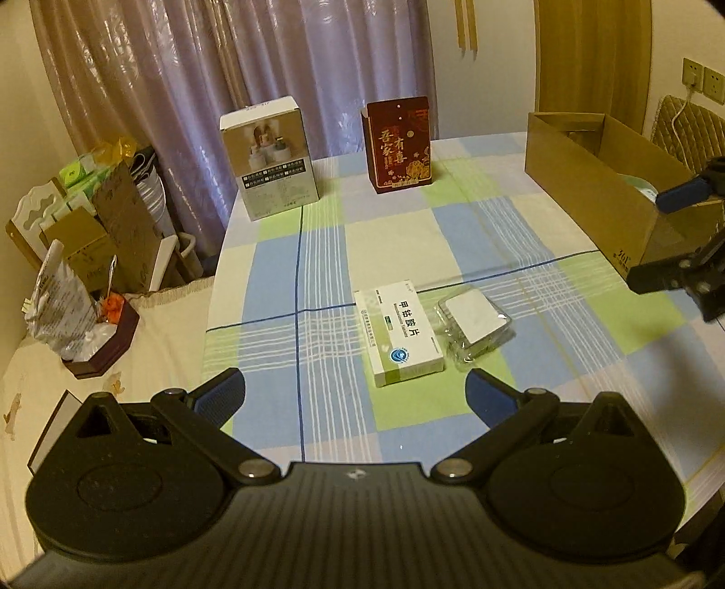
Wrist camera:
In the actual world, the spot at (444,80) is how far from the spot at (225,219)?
roughly 1.230 metres

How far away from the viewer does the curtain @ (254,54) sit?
roughly 1.132 metres

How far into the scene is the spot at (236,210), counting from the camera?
roughly 0.614 metres

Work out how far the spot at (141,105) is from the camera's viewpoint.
roughly 1.141 metres

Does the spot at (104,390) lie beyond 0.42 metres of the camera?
yes

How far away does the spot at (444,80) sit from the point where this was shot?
roughly 1.187 metres

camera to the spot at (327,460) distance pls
roughly 0.273 metres

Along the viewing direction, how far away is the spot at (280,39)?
roughly 1.104 metres

